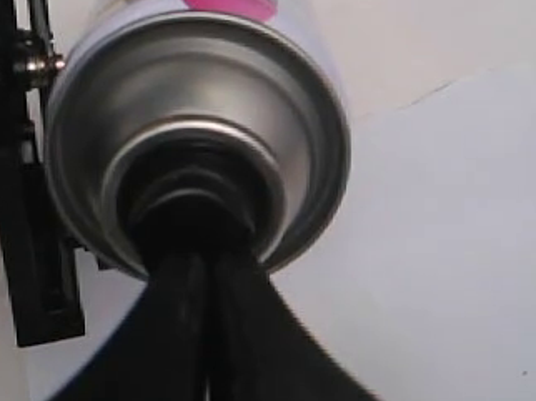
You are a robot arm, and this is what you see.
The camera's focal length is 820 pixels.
> Determine if the end effector, advanced 2.4 inches along its pointing direction, would still be short of the spray can near x=200, y=54. (Y/N)
N
> alignment move for the spray can near x=200, y=54? Answer in a sentence.
The in-plane displacement between the gripper axis and the spray can near x=200, y=54 amounts to 0.0 inches left and 1.3 inches up.
